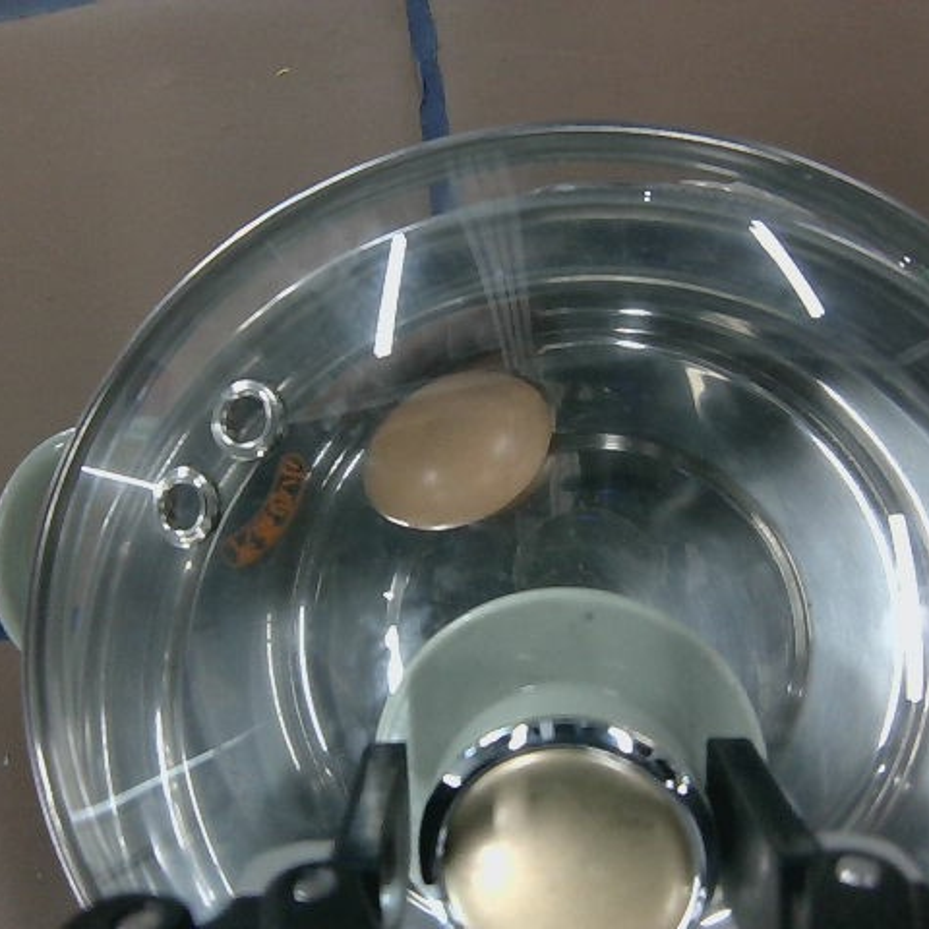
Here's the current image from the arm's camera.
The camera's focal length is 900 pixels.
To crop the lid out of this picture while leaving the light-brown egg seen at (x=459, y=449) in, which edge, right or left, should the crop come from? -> right
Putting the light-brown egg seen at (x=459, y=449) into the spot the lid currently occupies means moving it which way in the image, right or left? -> right
